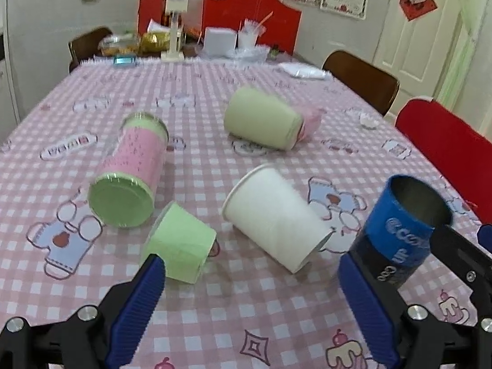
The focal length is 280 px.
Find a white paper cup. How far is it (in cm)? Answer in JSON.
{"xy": [277, 218], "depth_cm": 23.6}
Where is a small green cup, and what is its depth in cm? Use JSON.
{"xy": [181, 240], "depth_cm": 19.8}
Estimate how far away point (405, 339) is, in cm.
6.5
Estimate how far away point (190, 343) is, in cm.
18.4
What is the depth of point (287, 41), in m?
1.090
